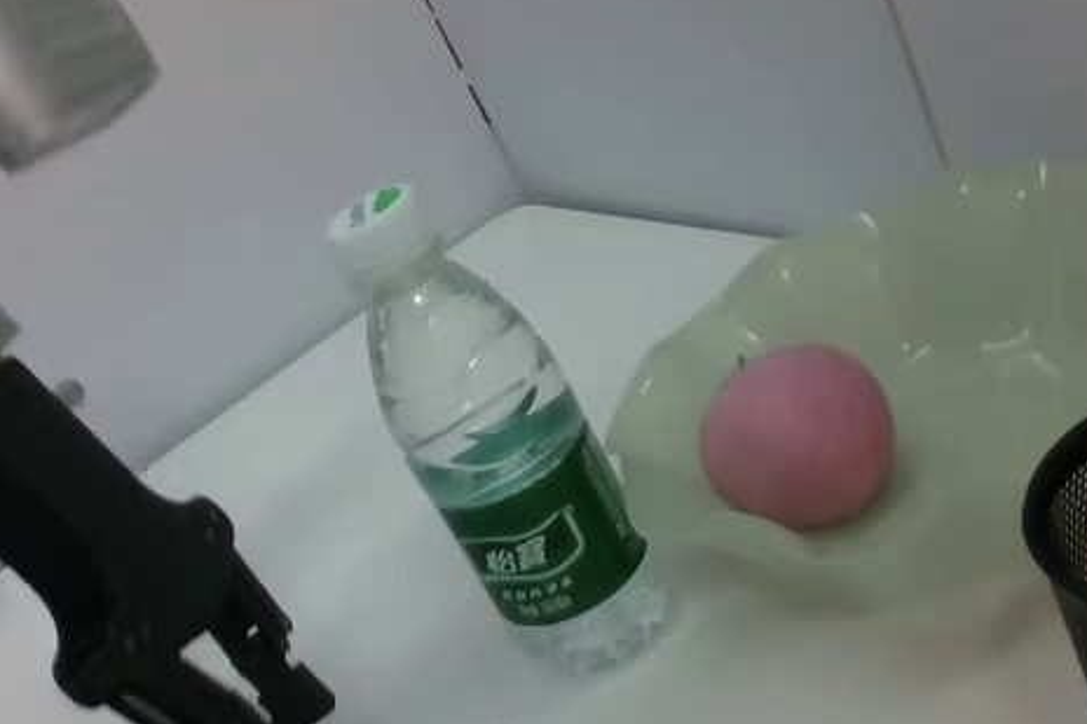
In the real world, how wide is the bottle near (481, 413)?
5.8 centimetres
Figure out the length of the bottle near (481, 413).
18.0 centimetres
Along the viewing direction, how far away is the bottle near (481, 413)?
44.7 centimetres
